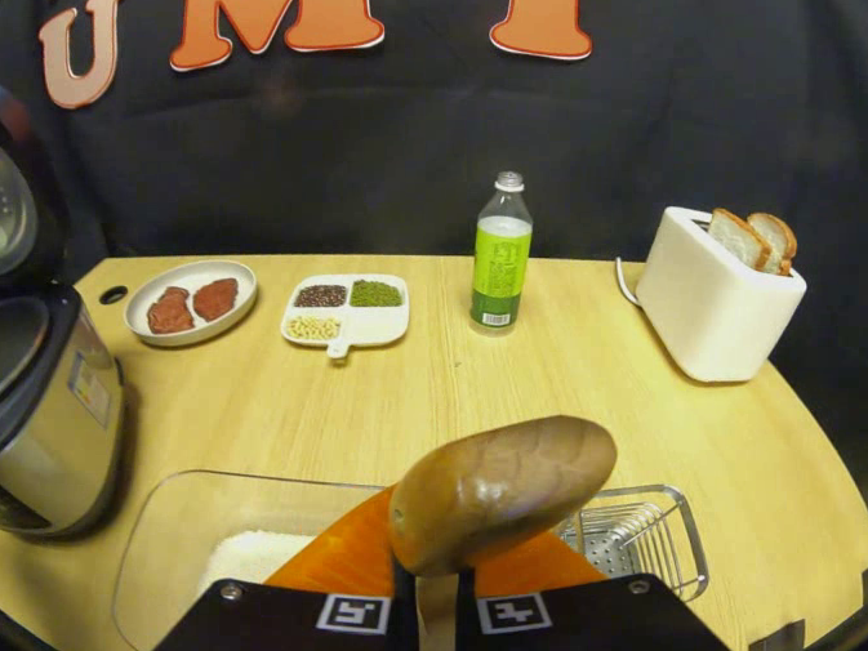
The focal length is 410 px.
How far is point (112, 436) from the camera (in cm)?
28.9
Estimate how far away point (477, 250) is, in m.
0.472
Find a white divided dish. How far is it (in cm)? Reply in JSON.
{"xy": [370, 325], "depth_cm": 51.2}
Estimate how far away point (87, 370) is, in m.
0.282
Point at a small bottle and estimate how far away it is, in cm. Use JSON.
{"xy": [503, 219], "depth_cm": 44.3}
